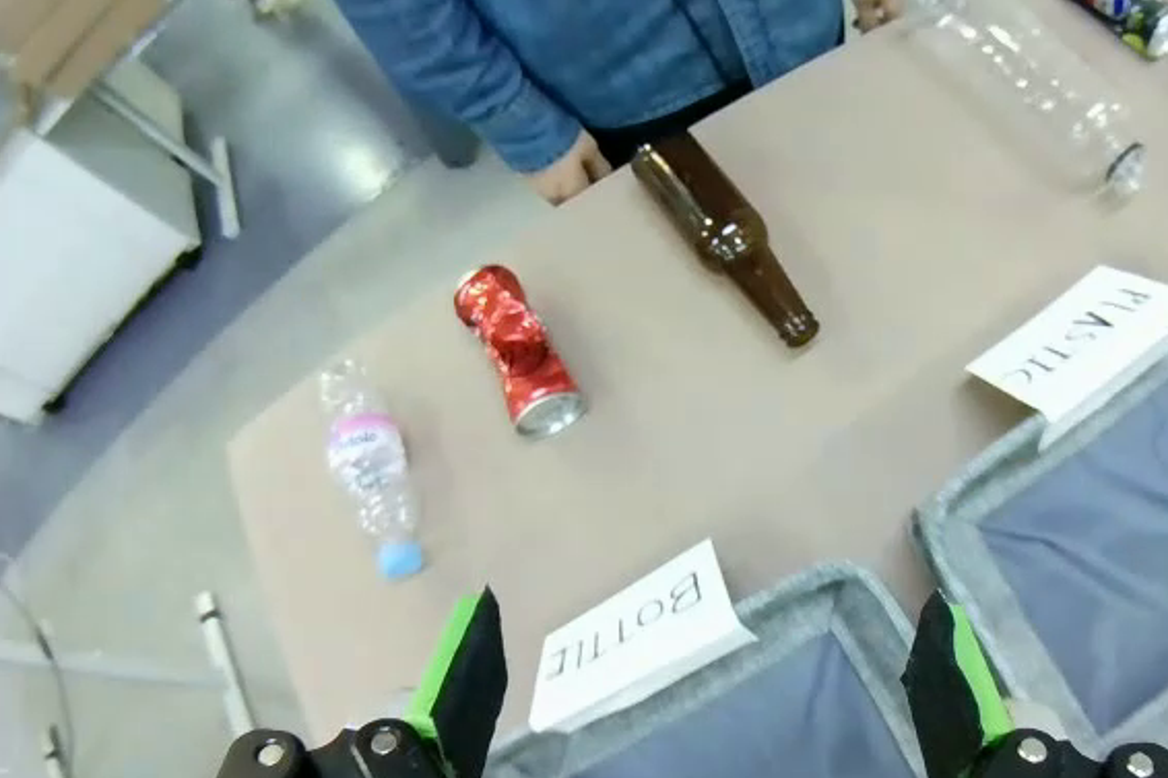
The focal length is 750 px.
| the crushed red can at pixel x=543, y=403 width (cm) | 4 |
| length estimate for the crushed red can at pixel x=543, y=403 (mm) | 131 |
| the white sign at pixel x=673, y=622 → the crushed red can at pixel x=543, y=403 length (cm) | 17 |
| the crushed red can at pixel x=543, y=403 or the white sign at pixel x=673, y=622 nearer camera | white sign |
